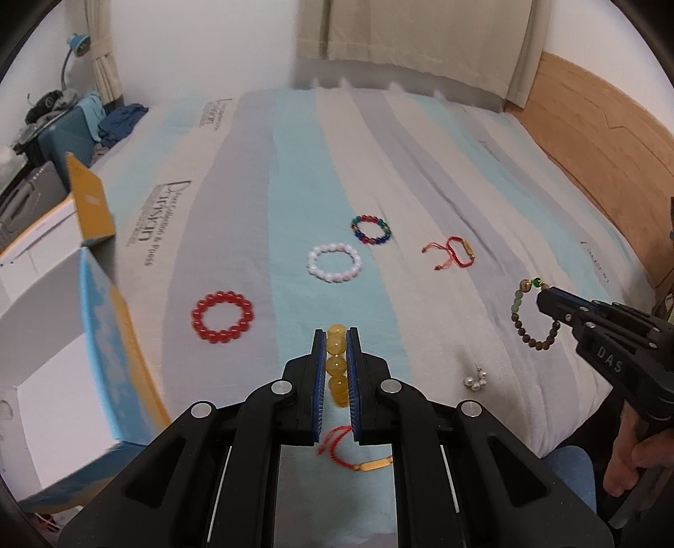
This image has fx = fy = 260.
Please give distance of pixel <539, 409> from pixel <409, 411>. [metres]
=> 0.337 metres.
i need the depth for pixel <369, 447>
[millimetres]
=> 216 millimetres.
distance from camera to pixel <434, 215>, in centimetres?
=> 45.0 centimetres.
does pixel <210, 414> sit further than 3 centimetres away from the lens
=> Yep.
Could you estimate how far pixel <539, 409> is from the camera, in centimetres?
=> 23.3 centimetres.
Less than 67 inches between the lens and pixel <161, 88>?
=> Yep.
